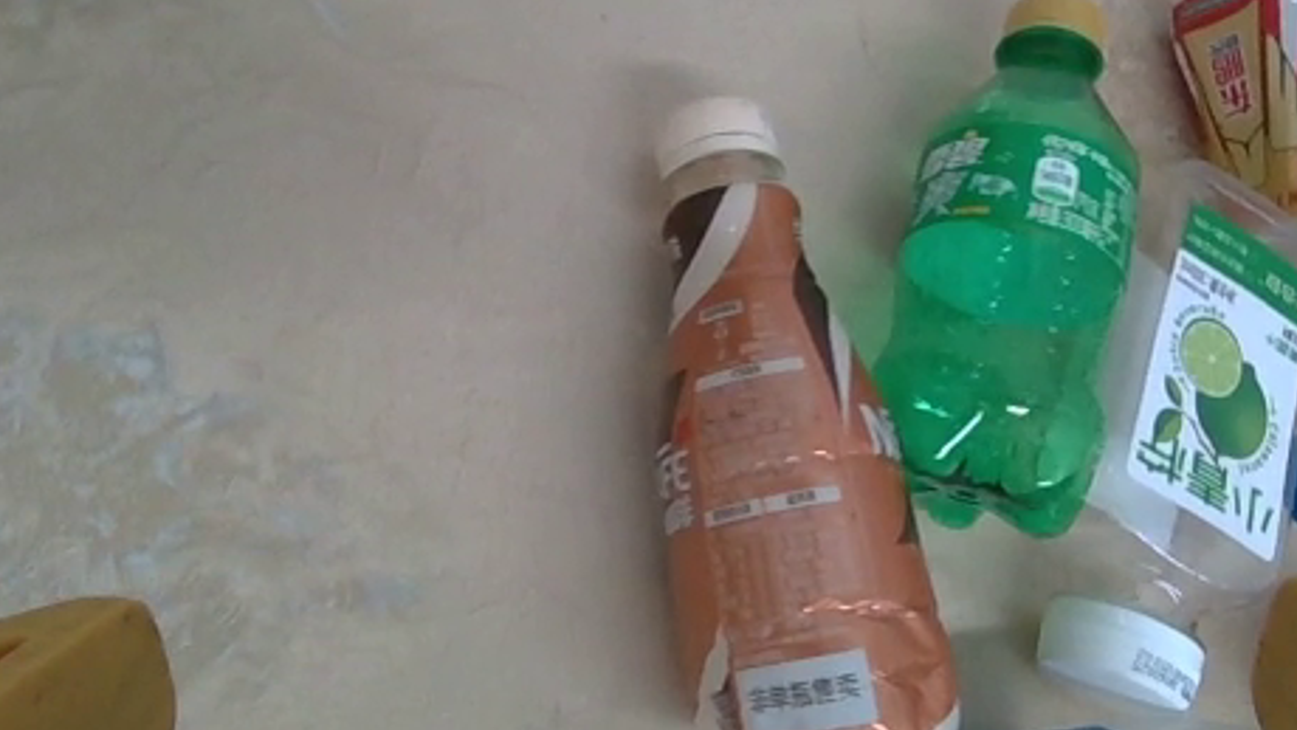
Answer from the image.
Question: To bring the orange-brown bottle located at 788,494 into the middle of the view after focusing on the loose white cap located at 1120,652, should I tell the operator to pan right or left?
Answer: left

Question: If you extend the line from the green bottle located at 1007,269 through the orange-brown bottle located at 788,494 beyond the orange-brown bottle located at 788,494, does it keep heading right or left horizontally?
Answer: left

Question: Sliding a ruler held flat across the picture from its bottom edge upward, which of the loose white cap located at 1120,652 or the green bottle located at 1007,269 does the ruler reach first?
Answer: the loose white cap

Question: Which would use up more space in a suitcase: the orange-brown bottle located at 788,494 or the loose white cap located at 1120,652?
Answer: the orange-brown bottle

Question: If a report wrongly lists one of the orange-brown bottle located at 788,494 or the loose white cap located at 1120,652 as the smaller, which one does it list?
Answer: the orange-brown bottle

